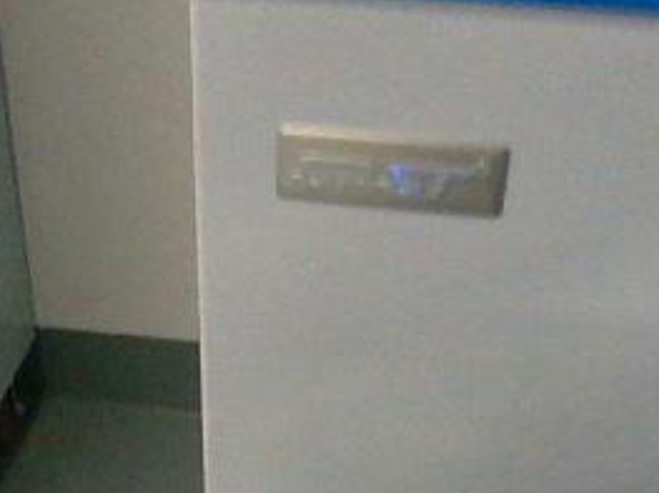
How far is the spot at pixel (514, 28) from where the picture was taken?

28.9 centimeters

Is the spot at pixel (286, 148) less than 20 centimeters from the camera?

no

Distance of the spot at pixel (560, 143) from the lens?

30.6 centimeters

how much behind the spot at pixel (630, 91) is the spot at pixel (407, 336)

5.7 centimeters

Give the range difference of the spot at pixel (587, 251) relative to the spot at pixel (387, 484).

-6.4 centimeters

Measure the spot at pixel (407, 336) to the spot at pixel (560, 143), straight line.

8.8 centimeters

